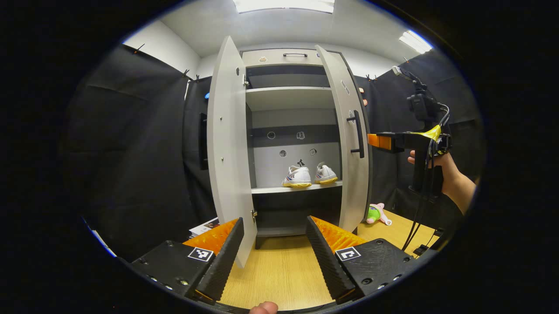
- Is the gap between the camera and the shoe cabinet located at (x=288, y=59) smaller than 35 centimeters? Answer yes or no.
- No.
- Which lies at the greater depth: the surface at (x=357, y=69) or the surface at (x=212, y=168)?
- The surface at (x=357, y=69).
- Tell me the distance from the viewpoint to the surface at (x=280, y=62). In cm, please. Round it.
- 48 centimeters.
- Estimate the camera's range to the surface at (x=374, y=121). In cm, please. Round it.
- 92 centimeters.
- Checking: how far is the surface at (x=357, y=69) from the surface at (x=374, y=121) in cm? Round it.
- 60 centimeters.
- Depth reading at the surface at (x=325, y=119) in cm? Round it.
- 75 centimeters.
- How far does the surface at (x=282, y=106) lie from the point of view of this shot in cm? Round it.
- 70 centimeters.
